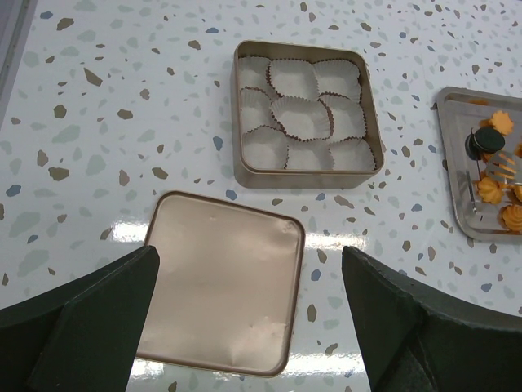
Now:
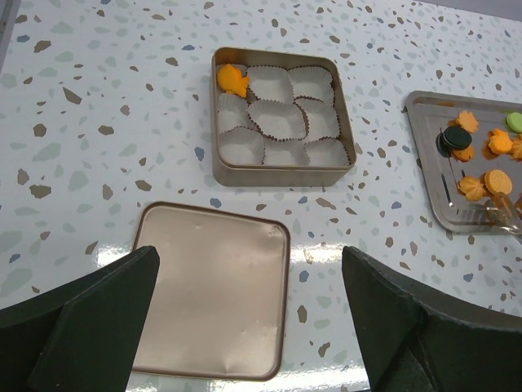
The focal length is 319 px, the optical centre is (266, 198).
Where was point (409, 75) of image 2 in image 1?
[442, 69]
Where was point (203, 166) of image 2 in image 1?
[221, 156]
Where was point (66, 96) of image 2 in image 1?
[87, 77]
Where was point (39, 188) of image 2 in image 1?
[58, 170]
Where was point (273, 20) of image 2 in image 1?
[302, 4]
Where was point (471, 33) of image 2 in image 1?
[515, 24]
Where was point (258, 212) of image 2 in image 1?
[273, 207]
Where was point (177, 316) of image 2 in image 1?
[187, 307]
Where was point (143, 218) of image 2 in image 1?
[159, 206]
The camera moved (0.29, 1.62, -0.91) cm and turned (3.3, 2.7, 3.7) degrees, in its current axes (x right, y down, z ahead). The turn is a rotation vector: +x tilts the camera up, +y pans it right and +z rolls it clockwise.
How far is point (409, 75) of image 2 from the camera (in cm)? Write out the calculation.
In image 1: (442, 69)
Lens distortion: small
Corrected for the turn = (442, 69) rotated by (-3.3, -2.7, -3.7) degrees = (412, 83)
Disparity in y = 83 - 75 = 8 px, too small to triangulate
Estimated depth ≈ 58.4 cm
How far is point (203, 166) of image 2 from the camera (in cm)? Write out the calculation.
In image 1: (221, 156)
Lens distortion: small
Corrected for the turn = (221, 156) rotated by (-3.3, -2.7, -3.7) degrees = (204, 178)
Disparity in y = 178 - 166 = 12 px
Pixels from centre = 178 - 198 = -20 px
Depth = (focal length * move down - pixels from centre * move ahead) / disparity = (319 * 1.62 - (-20) * (-0.91)) / 12 = (516.78 - 18.2) / 12 = 498.58 / 12 = 41.5 cm
